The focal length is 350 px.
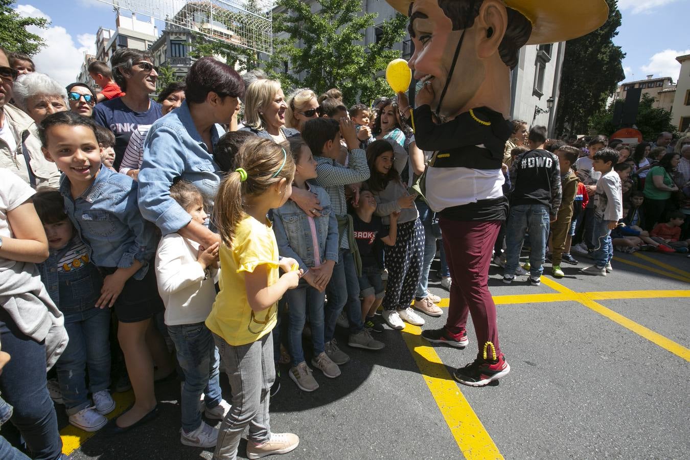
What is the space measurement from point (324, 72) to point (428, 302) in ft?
45.2

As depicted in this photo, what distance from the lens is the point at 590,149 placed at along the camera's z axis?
6.10 metres

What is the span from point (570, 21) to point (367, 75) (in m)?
13.3

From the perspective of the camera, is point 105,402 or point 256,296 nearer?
point 256,296

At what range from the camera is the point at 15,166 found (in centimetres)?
213

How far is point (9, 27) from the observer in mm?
11961

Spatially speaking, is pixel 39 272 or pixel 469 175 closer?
pixel 39 272

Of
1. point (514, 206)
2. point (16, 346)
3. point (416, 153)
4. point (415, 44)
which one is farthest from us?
point (514, 206)

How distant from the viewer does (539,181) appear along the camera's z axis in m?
4.19

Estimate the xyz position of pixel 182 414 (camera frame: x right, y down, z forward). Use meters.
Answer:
(-0.85, 0.96, 1.82)

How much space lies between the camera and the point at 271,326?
167 cm

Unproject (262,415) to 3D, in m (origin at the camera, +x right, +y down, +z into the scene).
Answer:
(-0.41, 0.92, 1.73)

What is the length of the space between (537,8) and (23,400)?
3.46 metres

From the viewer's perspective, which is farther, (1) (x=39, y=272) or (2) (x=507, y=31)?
(2) (x=507, y=31)

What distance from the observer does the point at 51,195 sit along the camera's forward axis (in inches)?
70.3

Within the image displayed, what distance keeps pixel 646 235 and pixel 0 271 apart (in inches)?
350

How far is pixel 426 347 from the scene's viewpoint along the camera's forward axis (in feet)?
9.41

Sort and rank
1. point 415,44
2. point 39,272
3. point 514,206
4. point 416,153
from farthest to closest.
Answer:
point 514,206
point 416,153
point 415,44
point 39,272

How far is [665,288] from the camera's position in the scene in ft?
14.7

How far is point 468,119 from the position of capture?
7.10 ft

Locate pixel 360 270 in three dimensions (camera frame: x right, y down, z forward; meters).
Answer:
(0.12, 0.31, 2.69)

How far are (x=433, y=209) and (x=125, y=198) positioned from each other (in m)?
1.93

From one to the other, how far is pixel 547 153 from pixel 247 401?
4259 mm
